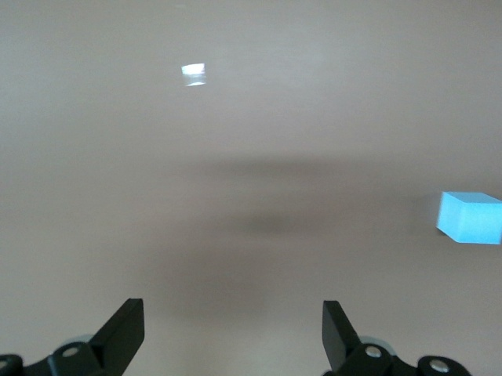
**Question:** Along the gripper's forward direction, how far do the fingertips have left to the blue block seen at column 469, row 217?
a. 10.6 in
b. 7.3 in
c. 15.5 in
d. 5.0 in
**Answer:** a. 10.6 in

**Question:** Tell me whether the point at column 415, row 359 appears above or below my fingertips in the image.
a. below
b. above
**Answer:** a. below

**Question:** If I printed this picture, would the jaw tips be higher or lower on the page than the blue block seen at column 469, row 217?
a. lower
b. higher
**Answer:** a. lower

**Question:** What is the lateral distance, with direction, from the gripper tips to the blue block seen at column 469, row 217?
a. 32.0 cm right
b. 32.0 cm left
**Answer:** a. 32.0 cm right

